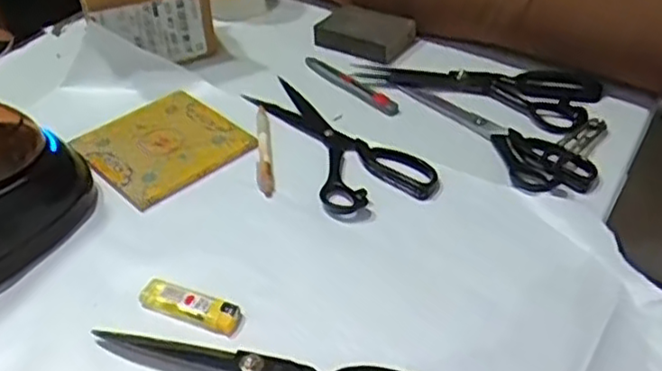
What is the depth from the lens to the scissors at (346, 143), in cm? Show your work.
Edges: (241, 95), (423, 201)
Real size across the line of sight: about 19.9 cm
Size in the image = sqrt((423 - 241)^2 + (201 - 95)^2) = 211 px
Focal length: about 670 px
Distance from the camera = focal length * real size / size in the image = 670 * 19.9 / 211 = 63.2 cm
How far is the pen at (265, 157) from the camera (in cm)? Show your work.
Edges: (259, 106), (267, 197)
Real size across the line of sight: about 8.5 cm
Size in the image = sqrt((267 - 259)^2 + (197 - 106)^2) = 91 px
Distance from the camera = focal length * real size / size in the image = 670 * 8.5 / 91 = 62.6 cm
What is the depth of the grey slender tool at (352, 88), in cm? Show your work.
Edges: (305, 58), (399, 112)
Real size across the line of sight: about 11.4 cm
Size in the image = sqrt((399 - 305)^2 + (112 - 58)^2) = 108 px
Distance from the camera = focal length * real size / size in the image = 670 * 11.4 / 108 = 70.7 cm
